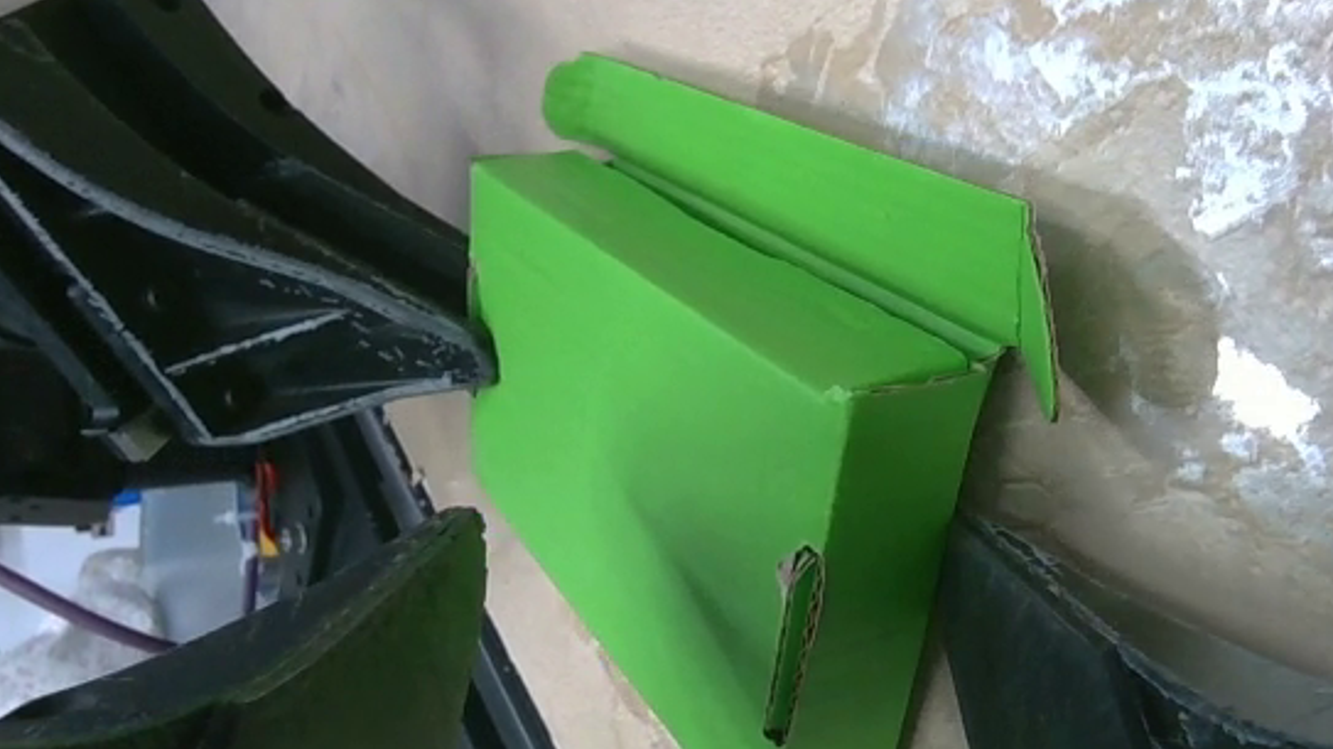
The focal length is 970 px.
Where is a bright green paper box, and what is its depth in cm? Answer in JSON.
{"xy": [722, 430], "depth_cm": 14.0}
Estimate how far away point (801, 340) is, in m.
0.133
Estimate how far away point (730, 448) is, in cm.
13.9
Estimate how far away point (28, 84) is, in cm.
19.2
